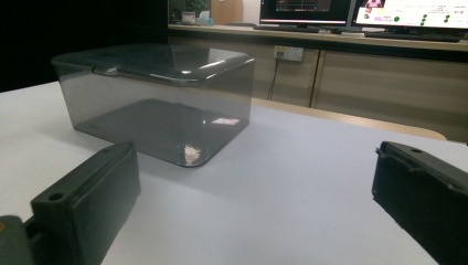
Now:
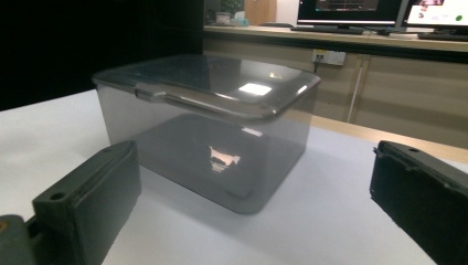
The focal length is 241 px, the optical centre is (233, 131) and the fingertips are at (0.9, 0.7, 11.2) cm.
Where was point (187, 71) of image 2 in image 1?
[140, 53]
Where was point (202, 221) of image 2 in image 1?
[153, 175]
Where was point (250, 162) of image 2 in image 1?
[189, 126]
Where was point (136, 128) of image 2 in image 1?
[97, 107]
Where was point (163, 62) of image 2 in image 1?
[120, 48]
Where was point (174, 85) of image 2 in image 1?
[127, 62]
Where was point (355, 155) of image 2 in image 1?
[292, 125]
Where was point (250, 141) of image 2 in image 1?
[190, 109]
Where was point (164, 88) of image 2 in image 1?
[117, 65]
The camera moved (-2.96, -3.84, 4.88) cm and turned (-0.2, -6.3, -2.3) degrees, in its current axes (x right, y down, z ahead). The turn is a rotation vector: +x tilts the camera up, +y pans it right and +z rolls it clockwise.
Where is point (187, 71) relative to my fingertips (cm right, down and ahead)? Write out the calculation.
Same point in image 1: (140, 53)
Lens distortion: small
Corrected for the turn = (140, 53) rotated by (0.2, 6.3, 2.3) degrees = (172, 52)
Parallax in y = 52 - 71 = -19 px
Pixels from centre = 52 - 131 = -79 px
Depth = (focal length · move down - pixels from centre · move ahead) / parallax = (241 · (-3.84) - (-79) · 4.88) / (-19) = (-925.44 - (-385.52)) / (-19) = -539.92 / (-19) = 28.4 cm
Right of the camera ≈ -5.5 cm
Down from the camera ≈ -7.2 cm
From the fingertips = (right, down, depth) - fingertips = (-5.5, -7.2, 28.4) - (0.9, 0.7, 11.2) = (-6.4, -7.9, 17.2) cm
If I closed now, would that point be between the fingertips? no
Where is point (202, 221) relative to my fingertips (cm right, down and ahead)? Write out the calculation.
Same point in image 1: (153, 175)
Lens distortion: small
Corrected for the turn = (153, 175) rotated by (0.2, 6.3, 2.3) degrees = (180, 170)
Parallax in y = 170 - 221 = -51 px
Pixels from centre = 170 - 131 = 39 px
Depth = (focal length · move down - pixels from centre · move ahead) / parallax = (241 · (-3.84) - 39 · 4.88) / (-51) = (-925.44 - 190.32) / (-51) = -1115.76 / (-51) = 21.9 cm
Right of the camera = (x - centre x) · depth / focal length = (202 - 233) · 21.9 / 241 = -2.8 cm
Down from the camera = (y - centre y) · depth / focal length = (221 - 131) · 21.9 / 241 = 8.2 cm
From the fingertips = (right, down, depth) - fingertips = (-2.8, 8.2, 21.9) - (0.9, 0.7, 11.2) = (-3.7, 7.5, 10.7) cm
If I closed now, would that point be between the fingertips? no
